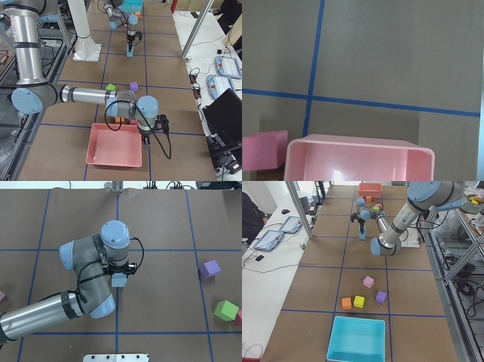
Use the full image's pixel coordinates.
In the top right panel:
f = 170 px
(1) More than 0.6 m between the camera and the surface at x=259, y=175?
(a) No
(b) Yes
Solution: a
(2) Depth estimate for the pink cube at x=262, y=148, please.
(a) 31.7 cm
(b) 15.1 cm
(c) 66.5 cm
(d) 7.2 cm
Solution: a
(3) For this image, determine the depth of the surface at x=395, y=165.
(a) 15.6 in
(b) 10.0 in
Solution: a
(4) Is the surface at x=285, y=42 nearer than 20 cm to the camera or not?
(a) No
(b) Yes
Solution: a
